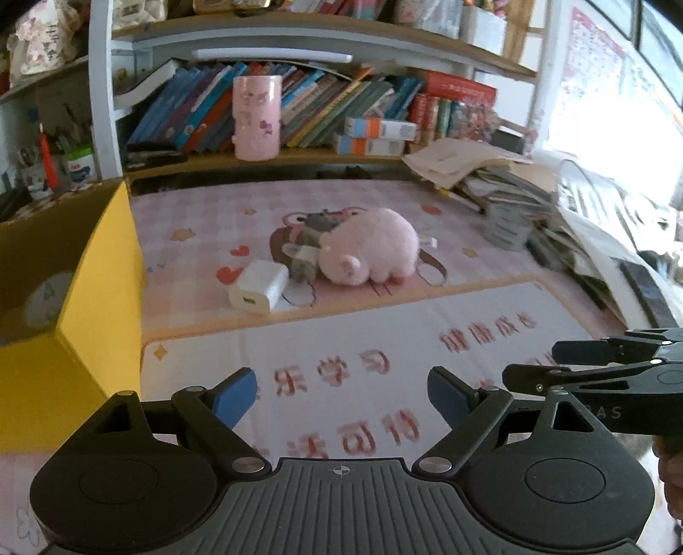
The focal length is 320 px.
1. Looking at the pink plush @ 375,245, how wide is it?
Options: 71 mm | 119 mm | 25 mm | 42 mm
71 mm
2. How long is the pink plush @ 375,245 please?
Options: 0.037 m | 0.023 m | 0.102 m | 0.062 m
0.102 m
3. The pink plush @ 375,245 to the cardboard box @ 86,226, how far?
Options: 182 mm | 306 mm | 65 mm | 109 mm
306 mm
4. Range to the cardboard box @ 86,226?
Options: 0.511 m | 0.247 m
0.247 m
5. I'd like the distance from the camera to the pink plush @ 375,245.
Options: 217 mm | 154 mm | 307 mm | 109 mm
307 mm
